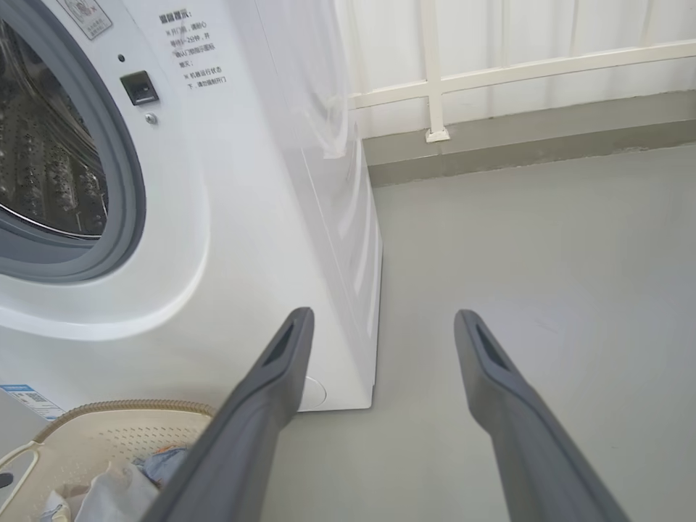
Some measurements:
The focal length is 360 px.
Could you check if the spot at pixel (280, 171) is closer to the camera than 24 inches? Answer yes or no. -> Yes.
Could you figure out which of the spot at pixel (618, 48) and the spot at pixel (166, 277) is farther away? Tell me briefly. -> The spot at pixel (618, 48) is deeper.
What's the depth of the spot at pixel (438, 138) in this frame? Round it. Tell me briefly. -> I'd say 39 inches.
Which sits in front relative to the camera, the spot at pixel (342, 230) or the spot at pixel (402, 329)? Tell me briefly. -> The spot at pixel (342, 230) sits closer.
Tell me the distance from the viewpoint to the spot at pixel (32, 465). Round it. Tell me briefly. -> Its depth is about 17 inches.
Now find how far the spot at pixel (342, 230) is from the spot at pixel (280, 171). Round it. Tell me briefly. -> It's about 6 inches.
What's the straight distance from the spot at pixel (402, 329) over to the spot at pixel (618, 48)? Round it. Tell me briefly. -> ~38 inches
